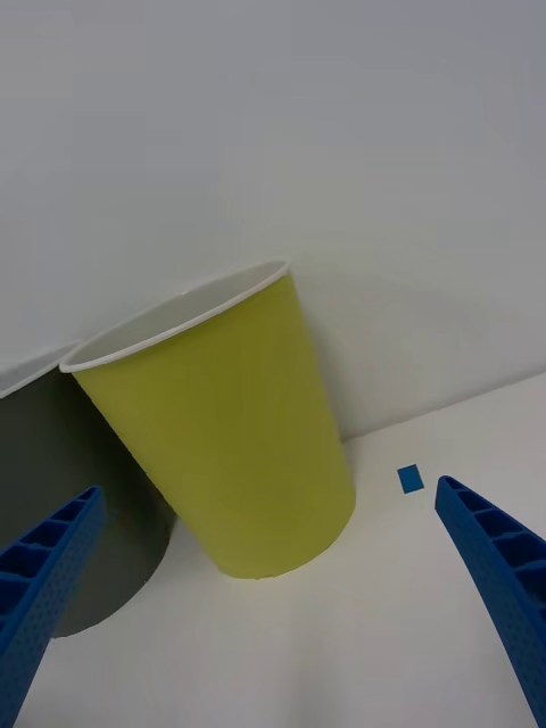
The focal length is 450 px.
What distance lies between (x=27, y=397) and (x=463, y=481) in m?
0.366

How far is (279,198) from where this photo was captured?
1.417 ft

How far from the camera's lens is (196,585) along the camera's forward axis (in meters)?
0.402

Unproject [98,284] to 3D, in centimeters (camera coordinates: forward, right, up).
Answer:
(47.4, -18.5, 8.5)

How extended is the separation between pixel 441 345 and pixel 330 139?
0.780 ft

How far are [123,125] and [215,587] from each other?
43.2 centimetres

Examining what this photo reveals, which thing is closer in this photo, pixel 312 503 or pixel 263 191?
pixel 312 503

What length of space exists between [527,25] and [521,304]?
24.2 centimetres

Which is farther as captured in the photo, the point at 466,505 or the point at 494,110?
the point at 494,110

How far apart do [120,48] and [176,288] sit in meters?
0.220

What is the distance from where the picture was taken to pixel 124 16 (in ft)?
1.269

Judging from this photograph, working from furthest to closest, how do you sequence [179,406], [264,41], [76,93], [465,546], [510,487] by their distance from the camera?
[76,93] > [264,41] > [510,487] > [179,406] > [465,546]

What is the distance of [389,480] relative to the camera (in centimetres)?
42.7

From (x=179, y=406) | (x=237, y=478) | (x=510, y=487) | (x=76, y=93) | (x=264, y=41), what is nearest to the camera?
(x=179, y=406)

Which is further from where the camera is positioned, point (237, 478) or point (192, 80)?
point (192, 80)

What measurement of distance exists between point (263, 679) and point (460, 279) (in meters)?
0.390

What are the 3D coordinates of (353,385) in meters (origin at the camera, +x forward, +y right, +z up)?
(0.501, 0.092, -0.023)

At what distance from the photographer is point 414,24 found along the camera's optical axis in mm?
372

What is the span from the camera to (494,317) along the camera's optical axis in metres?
0.467

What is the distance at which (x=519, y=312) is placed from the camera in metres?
0.463

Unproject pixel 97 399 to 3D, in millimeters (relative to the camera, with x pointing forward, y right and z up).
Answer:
(331, -130, -26)

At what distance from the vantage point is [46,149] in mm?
430

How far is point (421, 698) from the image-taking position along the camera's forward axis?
0.813 ft
